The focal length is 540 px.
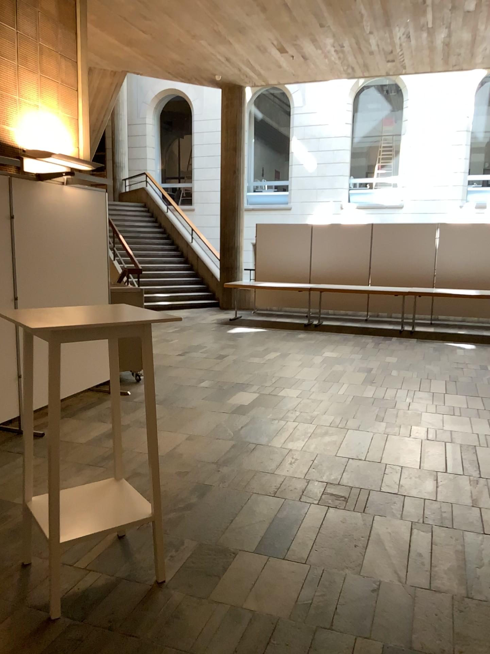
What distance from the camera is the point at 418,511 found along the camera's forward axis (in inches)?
122

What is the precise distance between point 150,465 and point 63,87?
377cm

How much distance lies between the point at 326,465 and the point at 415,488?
0.61 m

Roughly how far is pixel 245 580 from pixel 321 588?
337 millimetres

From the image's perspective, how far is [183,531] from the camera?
284 centimetres

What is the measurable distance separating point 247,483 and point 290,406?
1544 mm

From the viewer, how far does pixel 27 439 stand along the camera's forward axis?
259 centimetres

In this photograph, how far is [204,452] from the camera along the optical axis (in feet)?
12.8

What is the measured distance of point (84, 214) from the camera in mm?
4848

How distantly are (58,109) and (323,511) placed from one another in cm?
402

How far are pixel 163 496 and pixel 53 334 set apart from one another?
149cm

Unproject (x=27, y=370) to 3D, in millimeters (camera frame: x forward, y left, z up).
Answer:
(2921, 1164, -235)

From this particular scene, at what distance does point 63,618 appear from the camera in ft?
7.13

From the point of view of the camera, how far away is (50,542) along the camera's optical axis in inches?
86.1

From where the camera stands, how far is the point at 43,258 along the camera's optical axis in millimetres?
4314

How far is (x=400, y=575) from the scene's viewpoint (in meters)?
2.49

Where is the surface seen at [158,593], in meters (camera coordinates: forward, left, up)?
(2.33, 0.37, -1.13)

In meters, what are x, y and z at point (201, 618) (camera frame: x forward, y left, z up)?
(2.18, 0.17, -1.16)

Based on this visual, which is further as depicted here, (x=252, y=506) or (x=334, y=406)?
(x=334, y=406)
